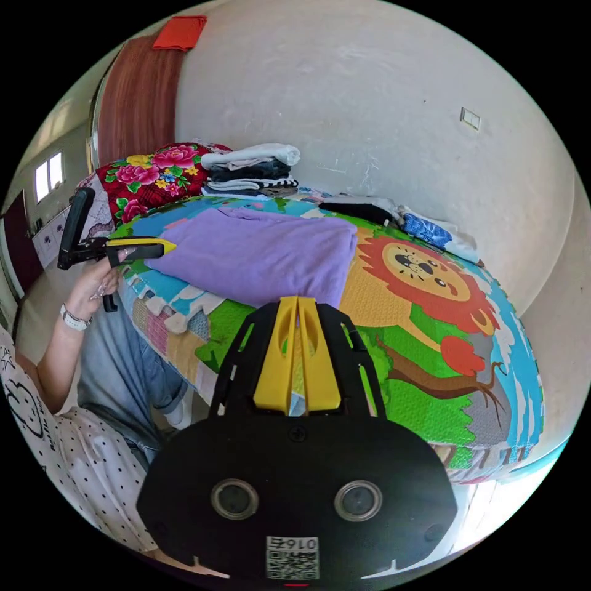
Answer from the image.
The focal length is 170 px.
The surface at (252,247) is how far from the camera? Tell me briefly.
Somewhere near 258 mm.
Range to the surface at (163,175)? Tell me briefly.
Somewhere near 531 mm.
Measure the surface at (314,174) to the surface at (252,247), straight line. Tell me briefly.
They're about 848 mm apart.
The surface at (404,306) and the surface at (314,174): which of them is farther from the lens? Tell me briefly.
The farther one is the surface at (314,174).
